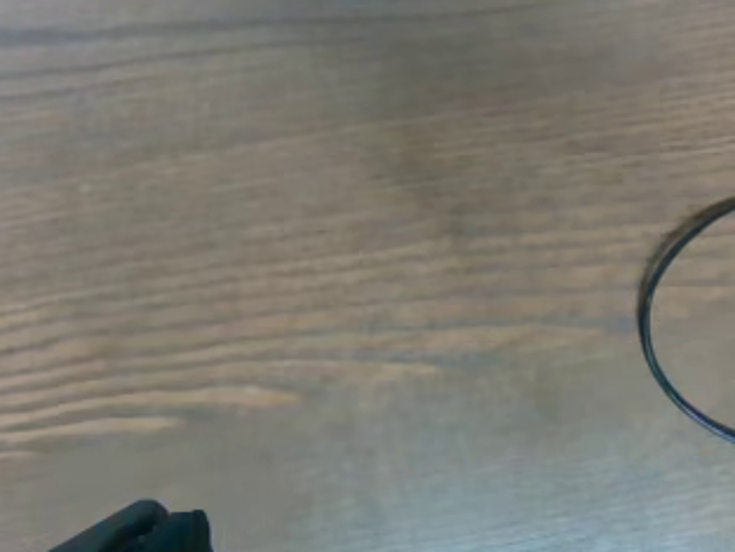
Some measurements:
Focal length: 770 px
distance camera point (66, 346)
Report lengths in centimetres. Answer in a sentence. Looking through the camera, point (66, 346) is about 43.1 cm away.
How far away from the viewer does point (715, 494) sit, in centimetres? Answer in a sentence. The range from the camera to point (715, 494) is 36.0 cm.
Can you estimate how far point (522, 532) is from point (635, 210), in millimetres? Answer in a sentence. The actual distance between point (635, 210) and point (522, 532) is close to 178 mm.
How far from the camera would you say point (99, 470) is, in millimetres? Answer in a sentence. From the lens, point (99, 470) is about 416 mm away.
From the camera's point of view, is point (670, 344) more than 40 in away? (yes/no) No
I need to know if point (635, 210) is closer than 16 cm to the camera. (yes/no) No
